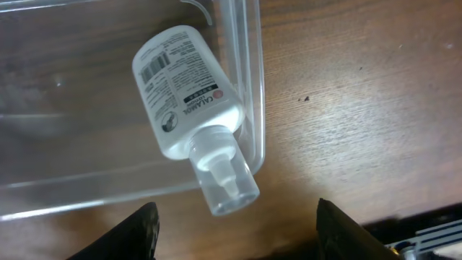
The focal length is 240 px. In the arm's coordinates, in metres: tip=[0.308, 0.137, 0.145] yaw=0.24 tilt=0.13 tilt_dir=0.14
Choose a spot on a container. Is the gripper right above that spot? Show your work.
Container: at (82, 159)
Going straight down, the gripper lands at: (219, 158)
Error right in the picture: about -0.136 m
Error up in the picture: about -0.062 m
Picture right, in the arm's axes = (cos(yaw), sin(yaw)) = (cos(0.24), sin(0.24)) = (0.971, 0.238)
Picture up, in the arm's axes = (-sin(yaw), cos(yaw)) = (-0.238, 0.971)
Move = error right * picture right + error up * picture up = -0.136 * (0.971, 0.238) + (-0.062) * (-0.238, 0.971) = (-0.117, -0.093) m
Target = tip + move = (0.308, 0.137) + (-0.117, -0.093) = (0.191, 0.044) m
Length of the move = sqrt((-0.117)^2 + (-0.093)^2) = 0.149 m
Lined up (within 0.02 m)? 0.149 >= 0.02, so no
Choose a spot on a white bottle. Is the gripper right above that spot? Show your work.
White bottle: at (193, 105)
Going straight down, the gripper lands at: (219, 158)
Error right in the picture: about -0.014 m
Error up in the picture: about 0.024 m
Picture right, in the arm's axes = (cos(yaw), sin(yaw)) = (cos(0.24), sin(0.24)) = (0.971, 0.238)
Picture up, in the arm's axes = (-sin(yaw), cos(yaw)) = (-0.238, 0.971)
Move = error right * picture right + error up * picture up = -0.014 * (0.971, 0.238) + 0.024 * (-0.238, 0.971) = (-0.019, 0.020) m
Target = tip + move = (0.308, 0.137) + (-0.019, 0.020) = (0.289, 0.157) m
Length of the move = sqrt((-0.019)^2 + 0.020^2) = 0.028 m
Lined up (within 0.02 m)? 0.028 >= 0.02, so no
